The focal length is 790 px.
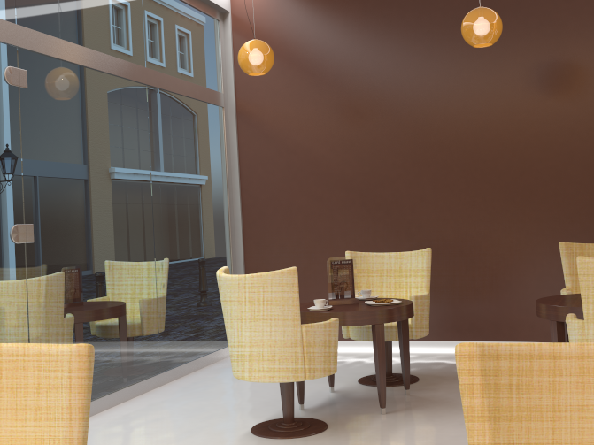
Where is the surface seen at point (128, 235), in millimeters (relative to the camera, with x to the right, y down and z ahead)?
(-1317, 103, 6140)

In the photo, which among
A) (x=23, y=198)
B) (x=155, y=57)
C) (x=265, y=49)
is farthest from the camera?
(x=155, y=57)

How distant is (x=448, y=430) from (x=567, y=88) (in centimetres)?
353

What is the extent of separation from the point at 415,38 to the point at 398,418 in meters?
3.86

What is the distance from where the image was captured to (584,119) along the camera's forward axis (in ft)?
22.2

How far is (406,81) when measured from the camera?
24.5 ft

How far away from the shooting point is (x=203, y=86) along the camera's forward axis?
755 cm

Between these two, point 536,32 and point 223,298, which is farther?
point 536,32

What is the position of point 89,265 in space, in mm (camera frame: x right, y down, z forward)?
(-1484, 310, 5623)

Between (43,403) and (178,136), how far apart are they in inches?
203

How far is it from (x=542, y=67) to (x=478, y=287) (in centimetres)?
205

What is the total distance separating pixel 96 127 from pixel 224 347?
111 inches

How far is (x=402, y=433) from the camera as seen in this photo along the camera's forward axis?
4.67 meters

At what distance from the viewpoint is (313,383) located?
6262 millimetres

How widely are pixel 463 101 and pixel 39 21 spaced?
152 inches

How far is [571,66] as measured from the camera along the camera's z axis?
6815 millimetres

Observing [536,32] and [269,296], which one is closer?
[269,296]

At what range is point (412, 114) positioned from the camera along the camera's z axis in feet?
24.4

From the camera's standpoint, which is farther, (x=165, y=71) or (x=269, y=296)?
(x=165, y=71)

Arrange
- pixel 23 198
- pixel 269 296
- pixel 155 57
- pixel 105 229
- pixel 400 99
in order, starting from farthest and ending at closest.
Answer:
pixel 400 99 > pixel 155 57 > pixel 105 229 > pixel 23 198 > pixel 269 296

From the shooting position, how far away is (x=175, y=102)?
6.99m

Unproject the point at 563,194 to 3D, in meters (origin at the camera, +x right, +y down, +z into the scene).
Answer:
(2.33, -0.25, 6.88)

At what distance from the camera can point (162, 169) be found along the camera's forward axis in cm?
670
